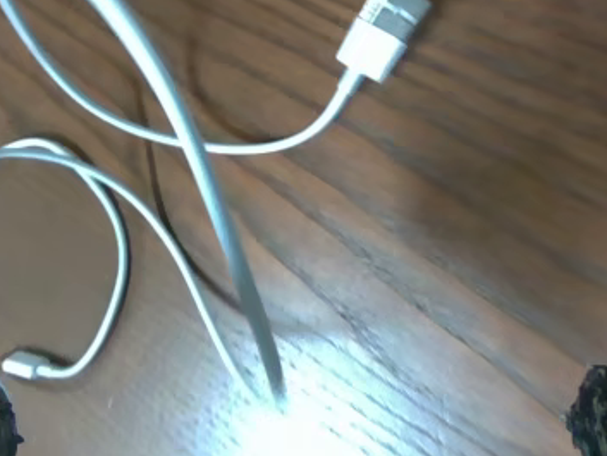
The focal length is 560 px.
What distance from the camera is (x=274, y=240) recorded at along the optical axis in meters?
0.185

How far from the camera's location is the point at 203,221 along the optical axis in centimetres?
19.6

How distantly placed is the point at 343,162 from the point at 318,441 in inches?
3.52

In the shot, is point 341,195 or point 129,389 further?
point 129,389

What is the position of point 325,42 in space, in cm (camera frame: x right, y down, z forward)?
(0.7, -5.8, 17.6)

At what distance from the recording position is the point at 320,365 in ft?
0.586

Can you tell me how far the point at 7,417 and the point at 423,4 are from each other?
14.3 cm

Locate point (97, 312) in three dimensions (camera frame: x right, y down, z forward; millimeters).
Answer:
(-82, 33, 217)

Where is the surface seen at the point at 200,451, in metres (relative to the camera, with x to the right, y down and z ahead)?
(-0.037, 0.081, 0.199)

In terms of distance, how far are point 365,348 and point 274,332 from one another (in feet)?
0.104

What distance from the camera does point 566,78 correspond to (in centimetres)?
14.9

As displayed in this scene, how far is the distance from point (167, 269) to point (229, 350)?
3.8 centimetres

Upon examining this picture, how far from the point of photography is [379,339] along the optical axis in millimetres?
171

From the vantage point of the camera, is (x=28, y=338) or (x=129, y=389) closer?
(x=129, y=389)

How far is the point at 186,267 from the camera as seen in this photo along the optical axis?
7.77 inches

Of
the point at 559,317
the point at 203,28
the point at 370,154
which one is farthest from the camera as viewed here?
the point at 203,28

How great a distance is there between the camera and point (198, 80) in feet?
0.641

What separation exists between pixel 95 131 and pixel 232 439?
0.418 feet

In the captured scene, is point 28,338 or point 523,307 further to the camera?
point 28,338

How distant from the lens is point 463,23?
0.159 metres

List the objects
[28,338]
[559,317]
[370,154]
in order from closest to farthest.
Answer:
[559,317], [370,154], [28,338]

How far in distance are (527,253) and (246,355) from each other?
9.5 centimetres

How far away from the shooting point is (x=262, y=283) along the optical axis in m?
0.187
